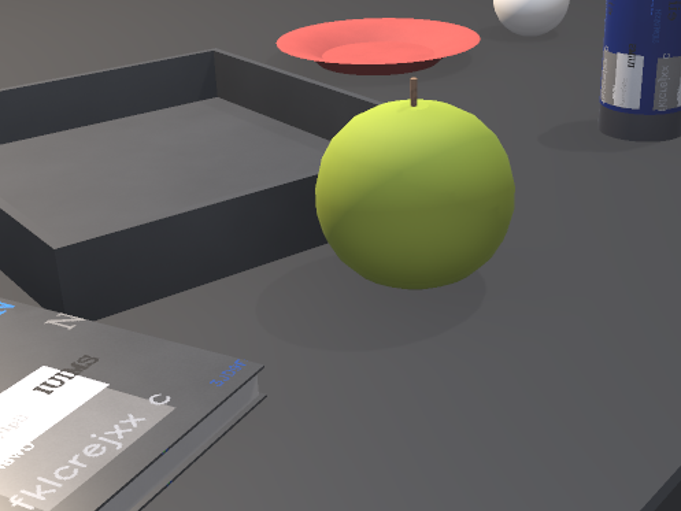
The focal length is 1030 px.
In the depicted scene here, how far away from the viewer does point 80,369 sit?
328mm

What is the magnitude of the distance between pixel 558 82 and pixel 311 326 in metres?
0.351

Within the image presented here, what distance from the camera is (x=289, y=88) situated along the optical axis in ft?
1.886

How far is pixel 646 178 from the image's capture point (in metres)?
0.497

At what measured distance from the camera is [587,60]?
2.322 ft

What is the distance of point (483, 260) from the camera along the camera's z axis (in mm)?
380

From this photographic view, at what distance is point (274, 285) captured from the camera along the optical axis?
0.405 metres

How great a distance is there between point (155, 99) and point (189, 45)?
18.2 cm

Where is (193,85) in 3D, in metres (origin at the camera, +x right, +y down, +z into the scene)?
(-0.089, -0.103, 0.632)

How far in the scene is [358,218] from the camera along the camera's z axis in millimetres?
364

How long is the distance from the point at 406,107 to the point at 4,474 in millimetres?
188

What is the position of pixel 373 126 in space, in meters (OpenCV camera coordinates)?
(0.012, -0.046, 0.370)

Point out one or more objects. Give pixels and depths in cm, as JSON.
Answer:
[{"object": "tray", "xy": [128, 173], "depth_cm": 52.1}, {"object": "plate", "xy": [378, 44], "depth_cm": 75.5}]

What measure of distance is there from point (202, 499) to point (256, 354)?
80 mm

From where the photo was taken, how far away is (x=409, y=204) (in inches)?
14.03
